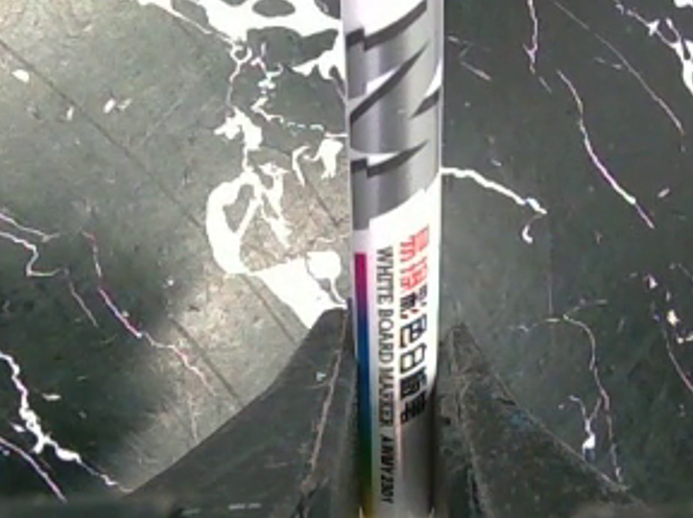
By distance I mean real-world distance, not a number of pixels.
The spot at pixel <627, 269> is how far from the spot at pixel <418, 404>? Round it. About 16cm.
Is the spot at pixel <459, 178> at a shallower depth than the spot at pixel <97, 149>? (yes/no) No.
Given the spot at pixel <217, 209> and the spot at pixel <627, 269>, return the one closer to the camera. The spot at pixel <217, 209>, it seems.
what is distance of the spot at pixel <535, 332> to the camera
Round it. Close to 25cm.
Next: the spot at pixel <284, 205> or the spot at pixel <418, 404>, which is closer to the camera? The spot at pixel <418, 404>.
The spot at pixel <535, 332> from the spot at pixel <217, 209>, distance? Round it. About 9cm apart.
